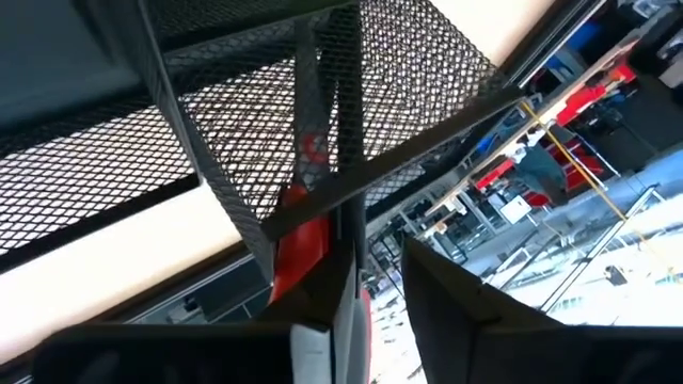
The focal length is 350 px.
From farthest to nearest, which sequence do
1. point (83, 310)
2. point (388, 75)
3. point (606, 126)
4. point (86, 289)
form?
1. point (606, 126)
2. point (83, 310)
3. point (86, 289)
4. point (388, 75)

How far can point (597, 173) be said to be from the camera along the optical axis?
3769 millimetres

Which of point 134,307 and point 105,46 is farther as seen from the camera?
point 134,307

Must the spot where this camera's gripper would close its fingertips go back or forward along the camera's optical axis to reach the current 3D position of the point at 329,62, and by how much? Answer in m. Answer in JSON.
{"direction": "forward", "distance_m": 0.020}

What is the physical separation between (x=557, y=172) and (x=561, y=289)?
1.898 metres

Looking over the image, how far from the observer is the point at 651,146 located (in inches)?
140.60

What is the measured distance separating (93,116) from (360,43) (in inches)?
4.52

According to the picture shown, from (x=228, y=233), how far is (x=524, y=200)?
4.055 meters

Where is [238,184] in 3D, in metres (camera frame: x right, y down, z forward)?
(-0.032, -0.003, 0.105)

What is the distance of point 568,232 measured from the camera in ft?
15.469

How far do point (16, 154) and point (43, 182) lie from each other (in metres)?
0.016

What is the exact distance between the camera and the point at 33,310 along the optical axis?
0.250m

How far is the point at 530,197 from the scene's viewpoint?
377.2 cm

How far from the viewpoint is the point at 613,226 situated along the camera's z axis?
14.231 ft

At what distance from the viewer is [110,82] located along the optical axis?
0.136 meters

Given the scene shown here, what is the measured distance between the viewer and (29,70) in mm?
115

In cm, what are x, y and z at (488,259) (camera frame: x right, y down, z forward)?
(220.4, 99.9, 521.7)

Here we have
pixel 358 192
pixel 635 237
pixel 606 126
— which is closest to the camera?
pixel 358 192

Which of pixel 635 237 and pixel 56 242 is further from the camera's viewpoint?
pixel 635 237

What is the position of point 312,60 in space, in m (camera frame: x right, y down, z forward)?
(-0.012, -0.050, 0.129)

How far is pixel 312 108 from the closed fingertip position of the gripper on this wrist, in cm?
5.3

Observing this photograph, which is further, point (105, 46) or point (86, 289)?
point (86, 289)

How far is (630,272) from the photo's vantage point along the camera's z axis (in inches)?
154.05

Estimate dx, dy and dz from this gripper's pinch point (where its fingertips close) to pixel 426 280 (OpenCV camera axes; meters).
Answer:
(0.009, 0.001, -0.030)

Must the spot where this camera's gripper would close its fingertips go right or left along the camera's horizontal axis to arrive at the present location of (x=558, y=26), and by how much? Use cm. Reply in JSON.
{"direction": "right", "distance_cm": 21.9}

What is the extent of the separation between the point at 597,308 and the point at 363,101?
512.8cm

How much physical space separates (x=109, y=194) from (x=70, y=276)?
15.9 cm
